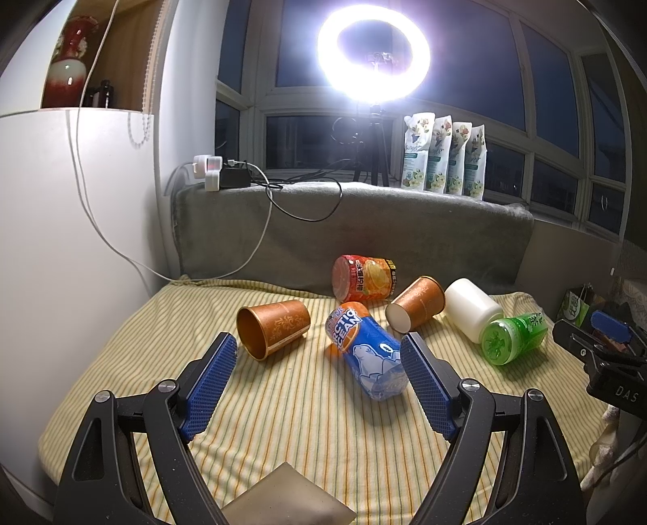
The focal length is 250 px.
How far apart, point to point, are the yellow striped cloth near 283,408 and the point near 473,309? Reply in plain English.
That's roughly 0.295 metres.

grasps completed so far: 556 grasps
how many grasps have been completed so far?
556 grasps

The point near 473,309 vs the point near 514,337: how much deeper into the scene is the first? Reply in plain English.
0.071 metres.

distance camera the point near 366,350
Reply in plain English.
0.250 metres or so.

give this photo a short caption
a robot gripper reaches toward cups and containers lying on a striped cloth.

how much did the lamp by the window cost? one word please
unknown

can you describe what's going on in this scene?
two dark gripper fingers with blue pads point at a striped cloth where brown paper cups and some colorful containers are lying around. behind them is a grey padded surface with a glowing ring light and a row of four pouches in front of the windows. it looks dark outside.

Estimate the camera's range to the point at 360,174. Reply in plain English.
It's roughly 0.530 metres from the lens.

